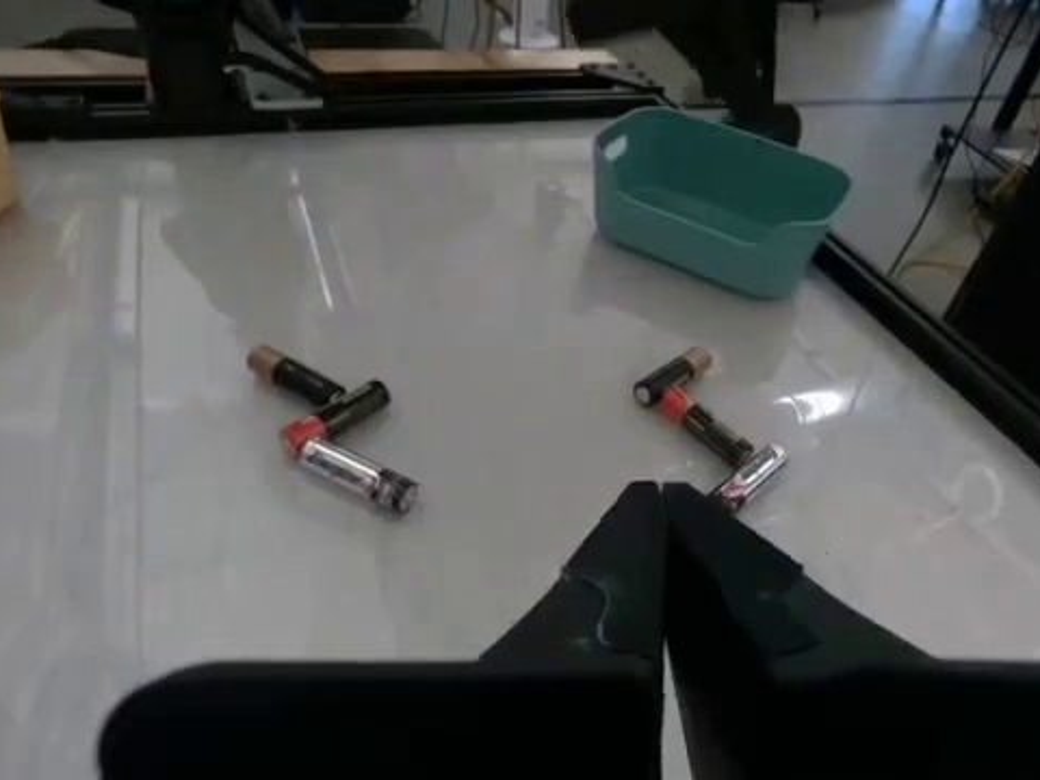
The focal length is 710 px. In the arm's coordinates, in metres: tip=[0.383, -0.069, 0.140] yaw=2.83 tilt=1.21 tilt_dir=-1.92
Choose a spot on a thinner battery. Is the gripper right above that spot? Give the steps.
Thinner battery: at (685, 412)
Where the gripper would land: below the picture
Error right in the picture ≈ 0.050 m
Error up in the picture ≈ 0.178 m
Picture right, in the arm's axes = (cos(yaw), sin(yaw)) = (cos(2.83), sin(2.83)) = (-0.952, 0.307)
Picture up, in the arm's axes = (-sin(yaw), cos(yaw)) = (-0.307, -0.952)
Move = error right × picture right + error up × picture up = 0.050 × (-0.952, 0.307) + 0.178 × (-0.307, -0.952) = (-0.102, -0.154) m
New position = tip + move = (0.383, -0.069) + (-0.102, -0.154) = (0.281, -0.223) m
Distance to move = √((-0.102)² + (-0.154)²) = 0.185 m
Lined up (within 0.02 m)? 0.185 ≥ 0.02, so no
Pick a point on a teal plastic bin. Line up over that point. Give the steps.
Teal plastic bin: at (716, 198)
Where the gripper would land: below the picture
Error right in the picture ≈ 0.091 m
Error up in the picture ≈ 0.397 m
Picture right, in the arm's axes = (cos(yaw), sin(yaw)) = (cos(2.83), sin(2.83)) = (-0.952, 0.307)
Picture up, in the arm's axes = (-sin(yaw), cos(yaw)) = (-0.307, -0.952)
Move = error right × picture right + error up × picture up = 0.091 × (-0.952, 0.307) + 0.397 × (-0.307, -0.952) = (-0.209, -0.350) m
New position = tip + move = (0.383, -0.069) + (-0.209, -0.350) = (0.174, -0.419) m
Distance to move = √((-0.209)² + (-0.350)²) = 0.408 m
Lined up before moving (within 0.02 m)? 0.408 ≥ 0.02, so no
